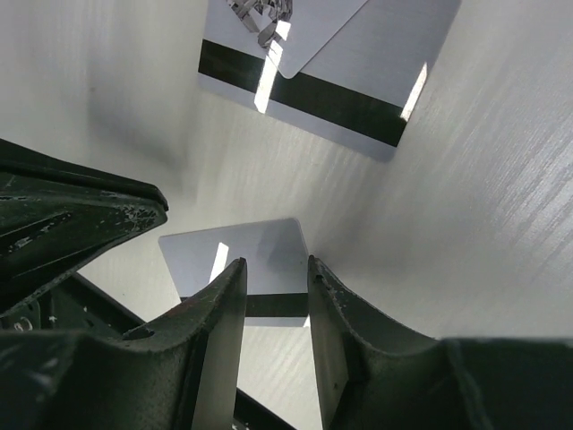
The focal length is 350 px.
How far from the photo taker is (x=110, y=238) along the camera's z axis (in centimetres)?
14.9

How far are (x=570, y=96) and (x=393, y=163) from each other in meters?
0.051

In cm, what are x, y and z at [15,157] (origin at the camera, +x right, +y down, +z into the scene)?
(-9.8, -2.2, 12.5)

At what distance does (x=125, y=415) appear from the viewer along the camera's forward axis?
4.1 cm

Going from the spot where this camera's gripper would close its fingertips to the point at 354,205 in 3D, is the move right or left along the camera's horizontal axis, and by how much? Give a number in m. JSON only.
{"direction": "right", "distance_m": 0.030}

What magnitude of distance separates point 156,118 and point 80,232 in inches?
2.36

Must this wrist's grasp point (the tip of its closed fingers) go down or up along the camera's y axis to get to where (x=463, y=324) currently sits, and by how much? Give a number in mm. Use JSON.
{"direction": "down", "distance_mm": 20}

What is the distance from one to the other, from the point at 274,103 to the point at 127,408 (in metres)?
0.114

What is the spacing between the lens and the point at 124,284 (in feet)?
0.706

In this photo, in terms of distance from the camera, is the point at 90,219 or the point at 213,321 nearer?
the point at 213,321

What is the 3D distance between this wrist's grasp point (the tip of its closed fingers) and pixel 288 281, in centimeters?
1.4

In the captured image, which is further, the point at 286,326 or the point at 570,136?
the point at 286,326

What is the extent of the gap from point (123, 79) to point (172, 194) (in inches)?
2.26

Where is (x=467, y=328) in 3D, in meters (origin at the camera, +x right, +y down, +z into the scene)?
(0.068, 0.041, 0.130)

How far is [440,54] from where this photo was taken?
105 mm

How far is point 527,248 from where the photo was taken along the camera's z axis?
0.113m

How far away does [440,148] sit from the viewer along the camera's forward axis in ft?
0.373

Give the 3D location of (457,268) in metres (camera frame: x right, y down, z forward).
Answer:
(0.061, 0.018, 0.124)

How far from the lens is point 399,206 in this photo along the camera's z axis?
0.414 ft

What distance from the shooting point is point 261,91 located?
0.134 metres

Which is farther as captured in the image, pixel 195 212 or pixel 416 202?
pixel 195 212

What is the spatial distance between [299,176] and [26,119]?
0.173 meters

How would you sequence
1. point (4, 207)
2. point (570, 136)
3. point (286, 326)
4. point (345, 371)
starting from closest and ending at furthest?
point (345, 371), point (570, 136), point (4, 207), point (286, 326)

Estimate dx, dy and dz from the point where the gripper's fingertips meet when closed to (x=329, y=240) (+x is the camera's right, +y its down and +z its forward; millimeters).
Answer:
(21, -11, -6)

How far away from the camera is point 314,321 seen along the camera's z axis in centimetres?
12.2

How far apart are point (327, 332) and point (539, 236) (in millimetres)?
76

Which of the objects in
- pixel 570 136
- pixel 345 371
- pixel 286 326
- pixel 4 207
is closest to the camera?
pixel 345 371
